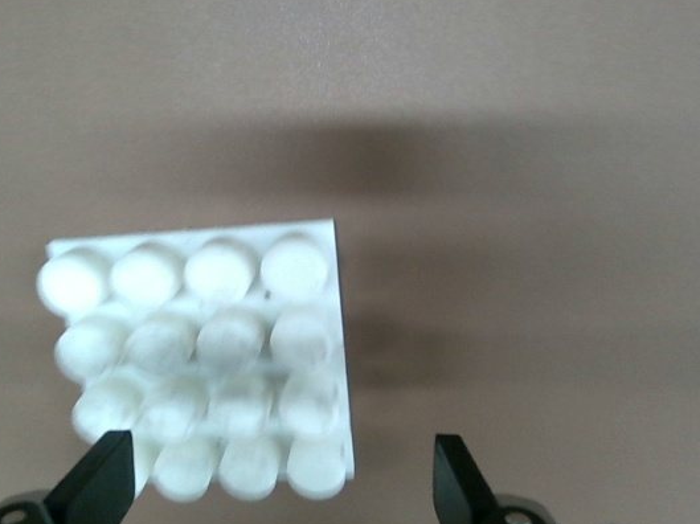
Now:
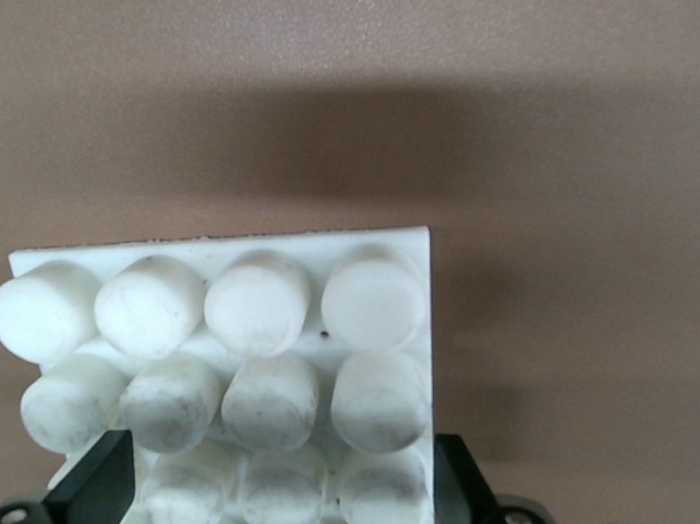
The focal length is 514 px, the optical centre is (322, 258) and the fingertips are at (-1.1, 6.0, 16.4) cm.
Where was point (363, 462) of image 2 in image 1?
[293, 381]
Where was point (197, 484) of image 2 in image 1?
[181, 400]
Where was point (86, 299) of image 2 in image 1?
[104, 271]
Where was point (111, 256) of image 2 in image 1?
[121, 242]
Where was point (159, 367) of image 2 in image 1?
[152, 318]
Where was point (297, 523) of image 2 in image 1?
[249, 424]
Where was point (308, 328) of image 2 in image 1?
[255, 287]
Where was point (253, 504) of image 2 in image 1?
[219, 417]
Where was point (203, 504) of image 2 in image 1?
[184, 417]
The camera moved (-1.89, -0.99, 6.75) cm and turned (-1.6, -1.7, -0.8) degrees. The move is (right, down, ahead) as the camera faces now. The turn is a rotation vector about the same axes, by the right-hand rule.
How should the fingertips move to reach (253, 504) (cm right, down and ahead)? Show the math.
Same point in image 1: (219, 417)
Lens distortion: small
Corrected for the turn = (219, 417) rotated by (1.6, 1.7, 0.8) degrees = (233, 399)
Parallax in y = 399 - 504 = -105 px
Pixels from centre = 399 - 258 = 141 px
Depth = (focal length * move down - pixels from centre * move ahead) / parallax = (514 * (-0.99) - 141 * 6.75) / (-105) = (-508.86 - 951.75) / (-105) = -1460.61 / (-105) = 13.9 cm
Right of the camera = (x - centre x) * depth / focal length = (253 - 322) * 13.9 / 514 = -1.9 cm
Down from the camera = (y - centre y) * depth / focal length = (504 - 258) * 13.9 / 514 = 6.7 cm
Offset = (right, down, depth) - fingertips = (-1.9, 6.7, 13.9) - (-1.1, 6.0, 16.4) = (-0.8, 0.7, -2.5) cm
Between the fingers? maybe
